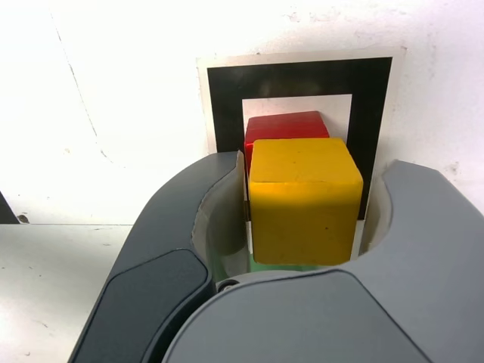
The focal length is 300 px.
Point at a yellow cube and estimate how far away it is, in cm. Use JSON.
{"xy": [304, 198], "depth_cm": 10.2}
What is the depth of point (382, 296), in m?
0.056
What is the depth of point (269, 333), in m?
0.052
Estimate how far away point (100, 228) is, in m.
0.232
